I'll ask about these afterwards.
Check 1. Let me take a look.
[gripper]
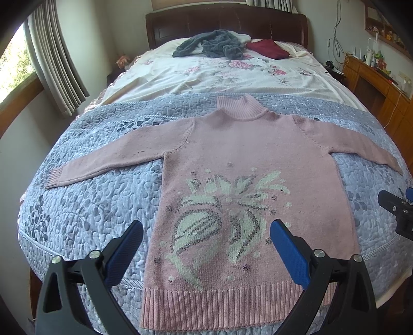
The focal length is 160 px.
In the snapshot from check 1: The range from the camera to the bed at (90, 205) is twenty-nine centimetres.
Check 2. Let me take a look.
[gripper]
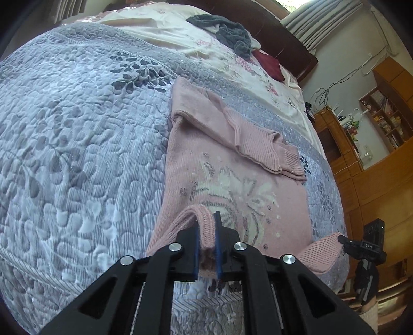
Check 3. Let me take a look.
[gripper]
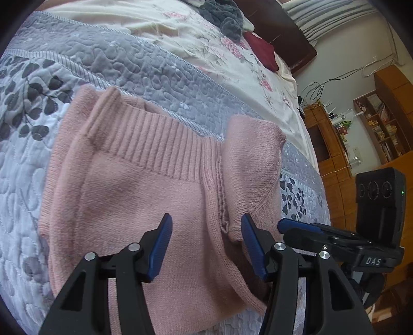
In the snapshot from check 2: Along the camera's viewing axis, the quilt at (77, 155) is fifteen centimetres out.
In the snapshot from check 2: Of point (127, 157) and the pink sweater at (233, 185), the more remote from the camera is the pink sweater at (233, 185).
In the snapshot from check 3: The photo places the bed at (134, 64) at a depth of nineteen centimetres.
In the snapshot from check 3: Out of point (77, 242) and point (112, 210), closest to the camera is point (77, 242).
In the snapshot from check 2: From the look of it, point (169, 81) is thirty-five centimetres from the camera.
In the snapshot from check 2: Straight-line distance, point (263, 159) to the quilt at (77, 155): thirty-eight centimetres.
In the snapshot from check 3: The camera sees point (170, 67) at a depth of twenty-four centimetres.
